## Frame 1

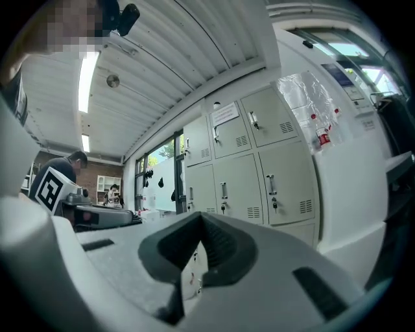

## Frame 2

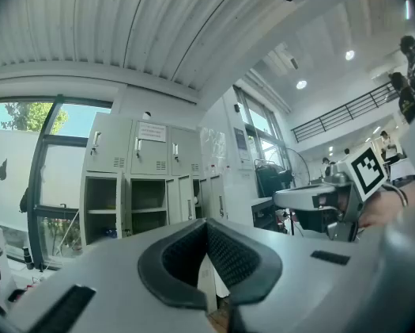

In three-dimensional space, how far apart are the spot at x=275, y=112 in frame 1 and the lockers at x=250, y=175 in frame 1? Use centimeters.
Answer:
44.7 centimetres
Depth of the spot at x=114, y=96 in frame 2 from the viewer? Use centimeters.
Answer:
124.7 centimetres
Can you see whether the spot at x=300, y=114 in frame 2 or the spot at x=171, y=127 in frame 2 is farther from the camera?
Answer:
the spot at x=300, y=114 in frame 2
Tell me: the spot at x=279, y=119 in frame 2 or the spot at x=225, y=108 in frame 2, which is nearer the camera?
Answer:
the spot at x=225, y=108 in frame 2
